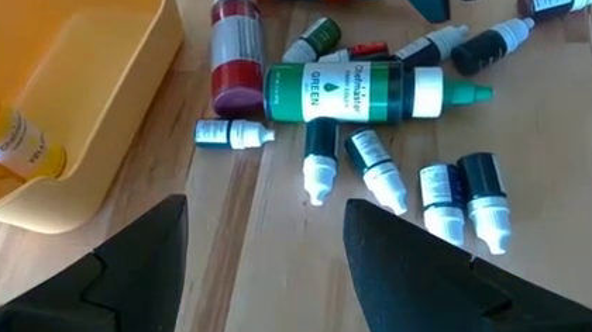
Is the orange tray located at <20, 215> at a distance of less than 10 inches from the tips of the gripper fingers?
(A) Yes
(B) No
A
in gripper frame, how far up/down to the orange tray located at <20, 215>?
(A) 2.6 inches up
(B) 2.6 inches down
B
